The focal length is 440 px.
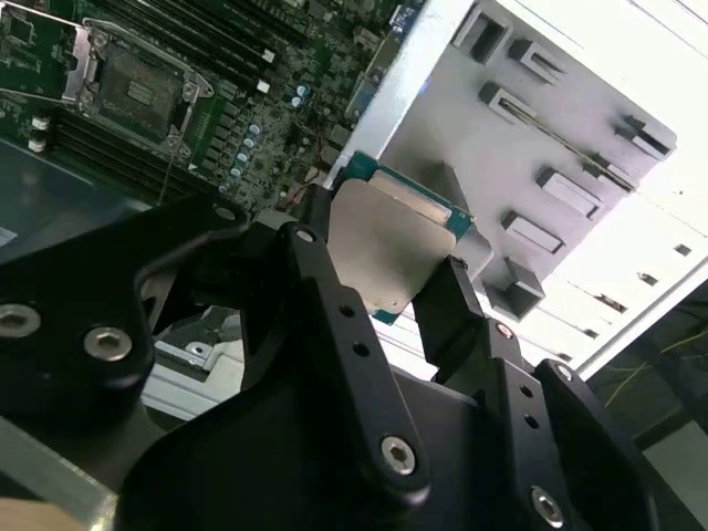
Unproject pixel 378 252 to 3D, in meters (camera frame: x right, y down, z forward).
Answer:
(0.009, -0.003, 0.145)

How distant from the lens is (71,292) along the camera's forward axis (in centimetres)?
6.5

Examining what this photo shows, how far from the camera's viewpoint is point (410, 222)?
13.9 cm

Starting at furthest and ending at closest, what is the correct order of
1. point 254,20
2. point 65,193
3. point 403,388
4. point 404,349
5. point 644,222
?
point 404,349 → point 644,222 → point 65,193 → point 254,20 → point 403,388

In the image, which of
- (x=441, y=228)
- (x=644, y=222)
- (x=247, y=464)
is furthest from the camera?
(x=644, y=222)

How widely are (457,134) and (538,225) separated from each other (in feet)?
0.37

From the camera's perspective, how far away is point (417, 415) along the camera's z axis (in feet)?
0.26

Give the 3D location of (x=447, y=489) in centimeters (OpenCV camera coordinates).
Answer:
(1.5, 3.6, 6.9)

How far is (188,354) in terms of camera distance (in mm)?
282

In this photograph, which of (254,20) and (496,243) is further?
(496,243)

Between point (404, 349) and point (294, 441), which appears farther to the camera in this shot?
point (404, 349)

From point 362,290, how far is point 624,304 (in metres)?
0.40

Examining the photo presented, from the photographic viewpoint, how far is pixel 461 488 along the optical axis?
0.230ft

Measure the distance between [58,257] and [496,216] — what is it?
1.229 feet

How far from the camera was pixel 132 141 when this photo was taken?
0.36 metres

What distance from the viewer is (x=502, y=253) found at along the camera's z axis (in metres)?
0.42

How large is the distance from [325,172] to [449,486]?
29.5 centimetres

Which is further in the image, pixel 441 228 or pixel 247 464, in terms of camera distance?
pixel 441 228

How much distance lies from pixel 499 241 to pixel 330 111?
7.77 inches

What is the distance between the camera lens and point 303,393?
0.07m

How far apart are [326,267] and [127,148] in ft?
1.11

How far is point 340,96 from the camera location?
1.112 feet

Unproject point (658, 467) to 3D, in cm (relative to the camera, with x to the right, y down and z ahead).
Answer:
(119.3, 79.6, 168.7)
